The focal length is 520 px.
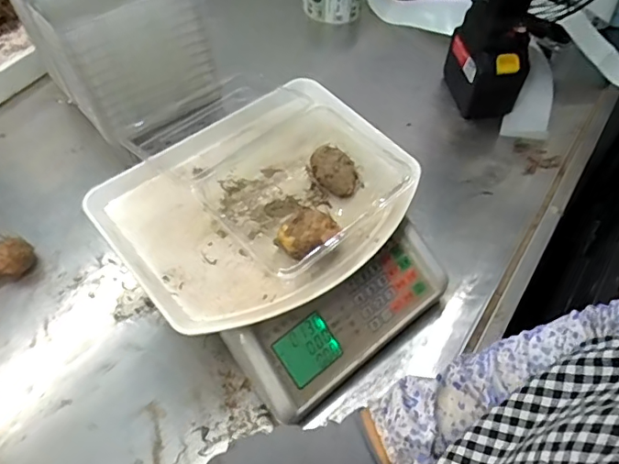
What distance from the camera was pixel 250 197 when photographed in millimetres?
531

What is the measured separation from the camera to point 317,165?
1.741ft

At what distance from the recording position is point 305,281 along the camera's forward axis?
48.2 cm

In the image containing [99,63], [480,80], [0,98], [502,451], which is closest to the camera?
[502,451]

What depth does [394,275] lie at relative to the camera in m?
0.555

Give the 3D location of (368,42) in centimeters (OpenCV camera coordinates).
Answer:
(10.0, -32.3, 89.2)

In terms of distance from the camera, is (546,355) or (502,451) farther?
(546,355)

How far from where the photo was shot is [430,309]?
597 mm

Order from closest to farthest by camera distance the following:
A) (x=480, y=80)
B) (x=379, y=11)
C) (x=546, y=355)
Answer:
(x=546, y=355) → (x=480, y=80) → (x=379, y=11)

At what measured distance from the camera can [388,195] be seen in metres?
0.465

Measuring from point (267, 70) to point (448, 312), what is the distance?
653 mm

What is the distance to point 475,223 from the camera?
2.208 feet

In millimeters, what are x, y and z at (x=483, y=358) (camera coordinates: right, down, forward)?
(129, 93, 387)

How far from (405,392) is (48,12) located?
548 millimetres

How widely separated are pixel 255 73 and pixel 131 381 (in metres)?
0.714

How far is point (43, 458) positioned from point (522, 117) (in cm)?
69.7

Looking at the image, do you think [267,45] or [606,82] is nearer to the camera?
[606,82]

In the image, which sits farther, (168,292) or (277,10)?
(277,10)

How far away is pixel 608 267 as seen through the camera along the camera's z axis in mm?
727

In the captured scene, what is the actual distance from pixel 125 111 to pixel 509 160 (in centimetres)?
50.8

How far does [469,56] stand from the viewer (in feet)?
2.291

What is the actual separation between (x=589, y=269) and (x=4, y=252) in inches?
29.22

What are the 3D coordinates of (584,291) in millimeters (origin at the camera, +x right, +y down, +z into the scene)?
(382, 82, 730)
